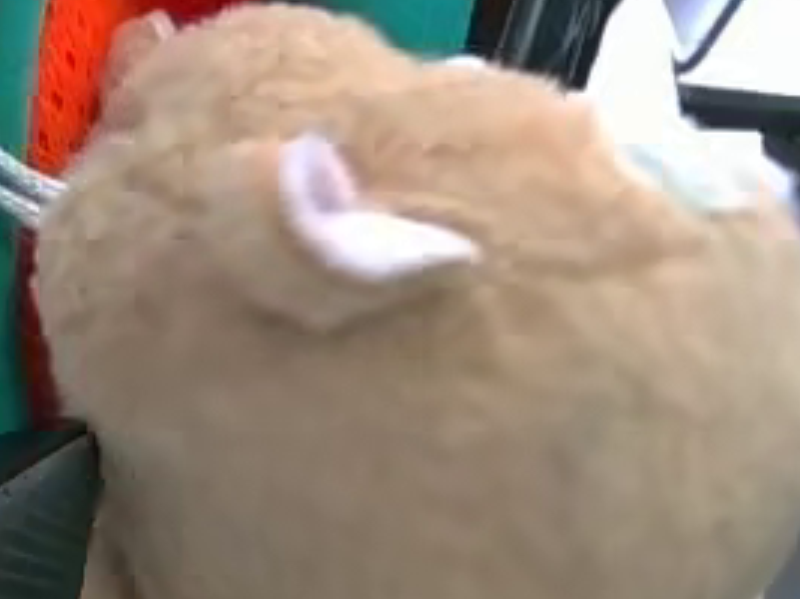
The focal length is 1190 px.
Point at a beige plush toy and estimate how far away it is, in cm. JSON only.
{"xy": [453, 375], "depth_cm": 9.0}
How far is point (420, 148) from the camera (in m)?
0.093
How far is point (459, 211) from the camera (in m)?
0.090
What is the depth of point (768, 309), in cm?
9.4
